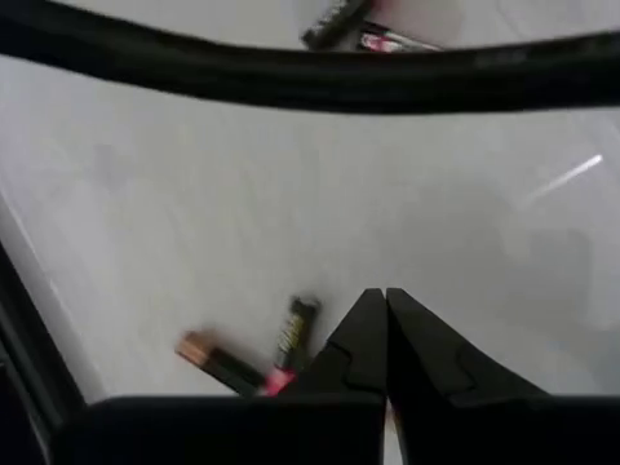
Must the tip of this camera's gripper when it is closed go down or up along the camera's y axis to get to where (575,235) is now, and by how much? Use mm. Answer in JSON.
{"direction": "up", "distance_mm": 19}

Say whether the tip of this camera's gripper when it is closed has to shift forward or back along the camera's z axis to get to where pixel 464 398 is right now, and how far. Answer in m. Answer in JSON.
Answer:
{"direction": "back", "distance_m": 0.054}

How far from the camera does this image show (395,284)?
0.181m

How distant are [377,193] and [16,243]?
21.4 centimetres

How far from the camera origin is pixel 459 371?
2.44 inches

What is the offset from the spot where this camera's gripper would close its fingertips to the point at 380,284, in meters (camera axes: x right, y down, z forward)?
(0.013, 0.003, 0.075)

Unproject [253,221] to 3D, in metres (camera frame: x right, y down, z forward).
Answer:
(-0.026, -0.005, 0.202)

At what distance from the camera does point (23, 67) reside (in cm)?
24.3

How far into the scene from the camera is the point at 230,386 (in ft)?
0.654

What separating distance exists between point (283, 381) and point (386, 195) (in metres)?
0.096

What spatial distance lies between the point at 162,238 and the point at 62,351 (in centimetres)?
9.7

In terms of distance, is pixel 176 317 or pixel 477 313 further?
pixel 176 317

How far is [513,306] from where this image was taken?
0.540 ft

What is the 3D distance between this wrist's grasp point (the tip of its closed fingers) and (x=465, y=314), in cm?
8.0

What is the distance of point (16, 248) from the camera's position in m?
0.255

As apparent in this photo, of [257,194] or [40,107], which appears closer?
[257,194]

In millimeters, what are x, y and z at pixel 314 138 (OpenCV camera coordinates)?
(2, -42, 189)

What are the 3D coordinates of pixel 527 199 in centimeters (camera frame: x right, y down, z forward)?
(8.7, -1.3, 16.0)

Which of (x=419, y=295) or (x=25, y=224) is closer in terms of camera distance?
(x=419, y=295)

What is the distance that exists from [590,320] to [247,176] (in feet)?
0.524

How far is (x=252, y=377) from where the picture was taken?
198mm

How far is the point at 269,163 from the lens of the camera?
0.197 metres

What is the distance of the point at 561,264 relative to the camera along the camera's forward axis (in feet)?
0.516

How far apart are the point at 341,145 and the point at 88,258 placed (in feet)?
0.506

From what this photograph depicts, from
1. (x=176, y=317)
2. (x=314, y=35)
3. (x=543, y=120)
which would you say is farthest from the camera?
(x=176, y=317)

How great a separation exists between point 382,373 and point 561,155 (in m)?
0.137

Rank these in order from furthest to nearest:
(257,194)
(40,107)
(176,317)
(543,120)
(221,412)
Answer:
(40,107), (176,317), (257,194), (543,120), (221,412)
